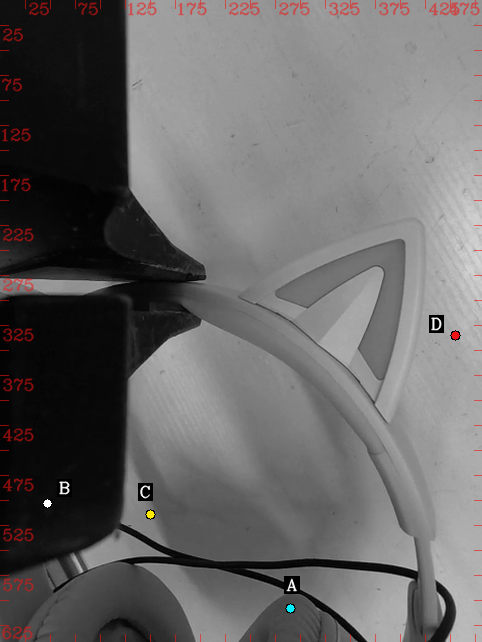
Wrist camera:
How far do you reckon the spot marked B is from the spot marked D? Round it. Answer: 6 in
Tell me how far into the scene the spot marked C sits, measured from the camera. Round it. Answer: 9 in
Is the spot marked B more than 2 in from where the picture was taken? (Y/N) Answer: N
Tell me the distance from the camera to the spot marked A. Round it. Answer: 6 in
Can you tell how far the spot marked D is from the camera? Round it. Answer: 6 in
